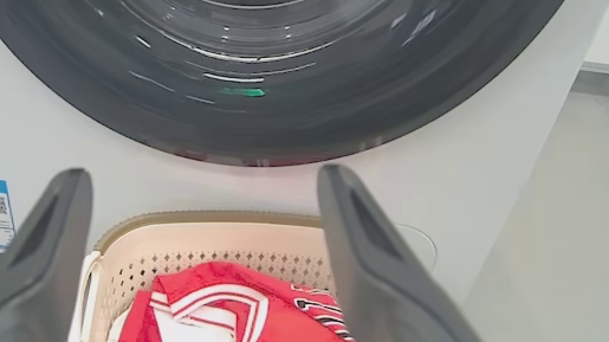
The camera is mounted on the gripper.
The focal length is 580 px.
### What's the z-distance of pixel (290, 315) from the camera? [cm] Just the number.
52.6

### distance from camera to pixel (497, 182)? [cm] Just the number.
60.5

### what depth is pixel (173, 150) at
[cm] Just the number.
52.0

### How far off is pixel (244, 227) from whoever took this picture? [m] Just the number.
0.579

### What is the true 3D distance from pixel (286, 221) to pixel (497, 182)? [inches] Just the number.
8.1

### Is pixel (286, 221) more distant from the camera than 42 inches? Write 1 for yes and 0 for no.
0

